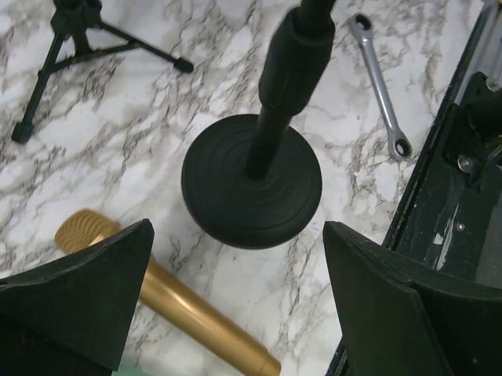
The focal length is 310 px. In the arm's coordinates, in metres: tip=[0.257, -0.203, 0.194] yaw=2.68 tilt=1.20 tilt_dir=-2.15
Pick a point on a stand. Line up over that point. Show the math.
Stand: at (75, 16)
Going straight down, the gripper lands at: (198, 261)
Gap right in the picture ≈ -0.125 m
Gap up in the picture ≈ 0.196 m
Picture right, in the arm's axes = (cos(yaw), sin(yaw)) = (cos(2.68), sin(2.68)) = (-0.895, 0.445)
Picture up, in the arm's axes = (-sin(yaw), cos(yaw)) = (-0.445, -0.895)
Move = gap right × picture right + gap up × picture up = -0.125 × (-0.895, 0.445) + 0.196 × (-0.445, -0.895) = (0.025, -0.231) m
Goal = tip + move = (0.257, -0.203) + (0.025, -0.231) = (0.282, -0.434) m
Length of the move = √(0.025² + (-0.231)²) = 0.232 m
Lined up before moving (within 0.02 m)? 0.232 ≥ 0.02, so no
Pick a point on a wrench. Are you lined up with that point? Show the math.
Wrench: at (359, 23)
Going straight down, the gripper lands at: (198, 261)
Gap right in the picture ≈ 0.222 m
Gap up in the picture ≈ 0.356 m
Picture right, in the arm's axes = (cos(yaw), sin(yaw)) = (cos(2.68), sin(2.68)) = (-0.895, 0.445)
Picture up, in the arm's axes = (-sin(yaw), cos(yaw)) = (-0.445, -0.895)
Move = gap right × picture right + gap up × picture up = 0.222 × (-0.895, 0.445) + 0.356 × (-0.445, -0.895) = (-0.357, -0.220) m
Goal = tip + move = (0.257, -0.203) + (-0.357, -0.220) = (-0.100, -0.423) m
Length of the move = √((-0.357)² + (-0.220)²) = 0.419 m
Lined up (within 0.02 m)? 0.419 ≥ 0.02, so no
